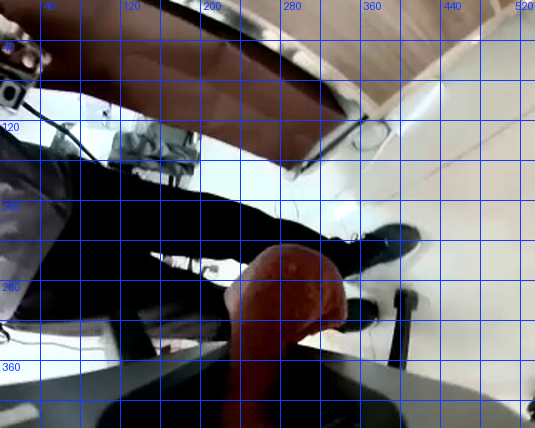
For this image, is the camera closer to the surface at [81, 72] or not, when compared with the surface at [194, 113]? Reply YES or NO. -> YES
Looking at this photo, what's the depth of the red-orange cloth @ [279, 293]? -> Approx. 0.10 m
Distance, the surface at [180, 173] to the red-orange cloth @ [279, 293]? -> Approx. 2.81 m
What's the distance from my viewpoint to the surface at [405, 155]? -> Approx. 0.65 m
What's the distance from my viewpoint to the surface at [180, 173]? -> Approx. 2.65 m
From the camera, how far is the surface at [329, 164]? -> Approx. 0.91 m
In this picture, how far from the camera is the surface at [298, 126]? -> Approx. 0.61 m
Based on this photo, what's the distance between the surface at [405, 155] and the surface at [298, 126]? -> Approx. 0.34 m
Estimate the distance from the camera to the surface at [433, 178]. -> Approx. 0.57 m
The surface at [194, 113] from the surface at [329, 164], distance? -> Approx. 0.57 m
